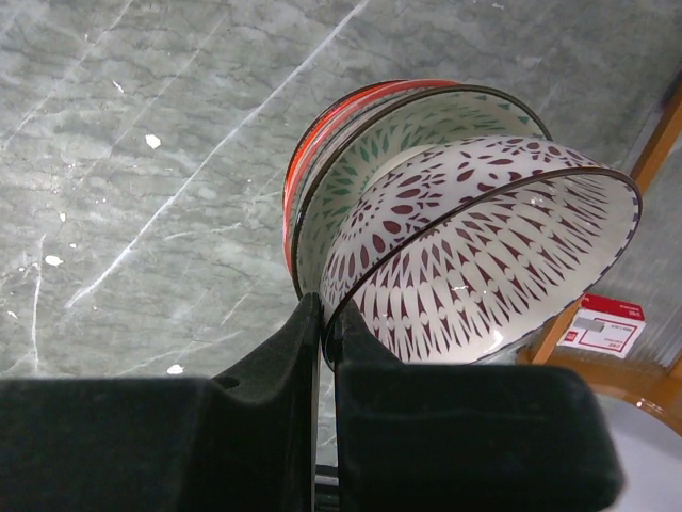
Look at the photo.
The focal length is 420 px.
Which is more close to camera, the spot at pixel column 532, row 340 or the patterned bowl @ column 490, row 256?
(a) the spot at pixel column 532, row 340
(b) the patterned bowl @ column 490, row 256
(b)
Compare the spot at pixel column 61, row 222 with the spot at pixel column 339, row 116: which one is closer to the camera?
(a) the spot at pixel column 339, row 116
(b) the spot at pixel column 61, row 222
(a)
Say whether the spot at pixel column 216, row 40 sits closer to the lens than the spot at pixel column 120, row 271 does.
(a) Yes
(b) No
(a)
Is the spot at pixel column 254, row 290 set back farther from the camera than the spot at pixel column 129, row 66?
(a) Yes
(b) No
(a)
What distance separates the patterned bowl @ column 490, row 256 from the spot at pixel column 120, row 271?
(a) 5.8 in
(b) 8.4 in
(b)
I want to know how far the spot at pixel column 254, row 290 is from the spot at pixel column 339, row 116.
(a) 1.3 in
(b) 2.8 in
(c) 0.6 in
(d) 6.1 in
(d)
